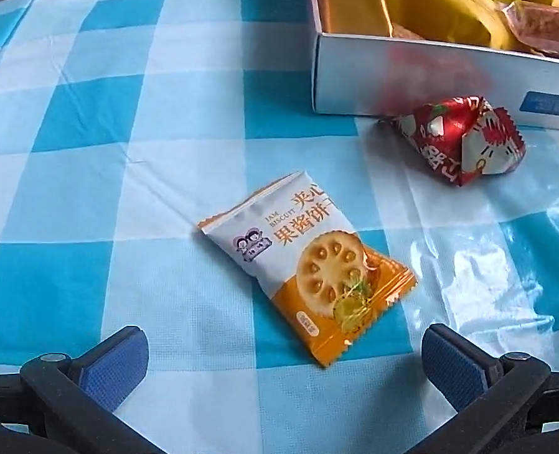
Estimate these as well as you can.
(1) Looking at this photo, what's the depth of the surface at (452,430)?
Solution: 6.9 cm
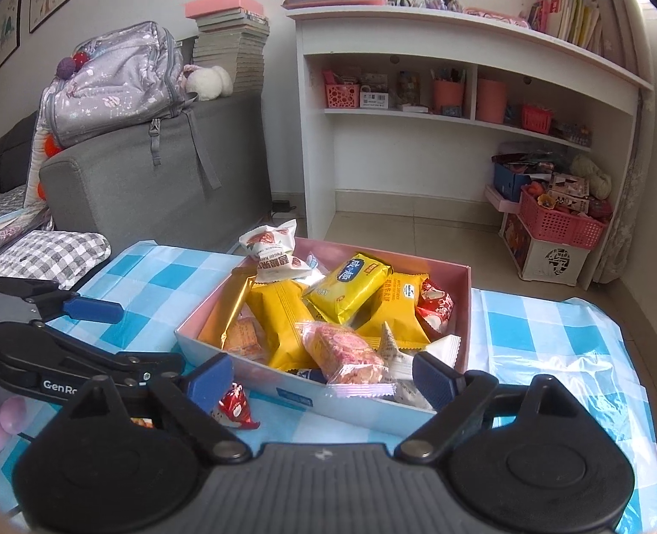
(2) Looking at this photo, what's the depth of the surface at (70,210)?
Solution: 45.8 cm
